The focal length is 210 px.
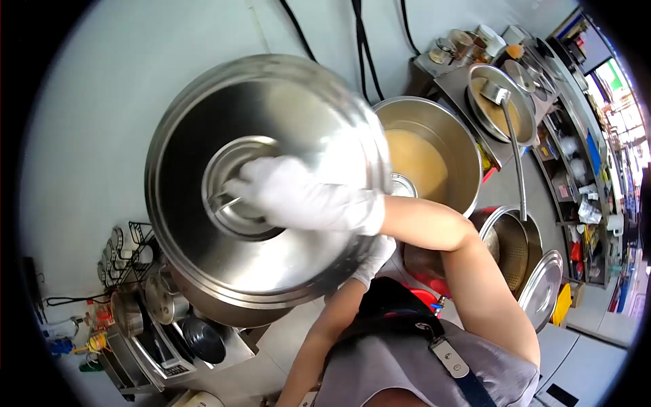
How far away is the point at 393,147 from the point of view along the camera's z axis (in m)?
0.827

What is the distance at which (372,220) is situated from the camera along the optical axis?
0.246 metres

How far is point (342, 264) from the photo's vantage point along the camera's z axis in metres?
0.326

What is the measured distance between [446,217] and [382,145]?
15.3cm

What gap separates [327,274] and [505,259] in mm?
899

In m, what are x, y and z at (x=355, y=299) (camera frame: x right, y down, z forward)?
(0.034, 0.174, 0.400)

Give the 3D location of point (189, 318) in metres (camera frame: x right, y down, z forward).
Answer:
(-0.562, 0.393, 0.557)

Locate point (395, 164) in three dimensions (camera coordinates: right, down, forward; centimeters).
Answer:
(23.6, -20.4, 82.6)

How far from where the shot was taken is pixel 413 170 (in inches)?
30.96

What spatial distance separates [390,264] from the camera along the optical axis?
1.388 m

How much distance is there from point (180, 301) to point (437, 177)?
42.25 inches

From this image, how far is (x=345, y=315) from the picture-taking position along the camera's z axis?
1.193ft

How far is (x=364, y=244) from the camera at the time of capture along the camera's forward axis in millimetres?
337

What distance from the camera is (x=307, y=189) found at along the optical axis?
240mm

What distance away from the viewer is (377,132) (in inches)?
12.52
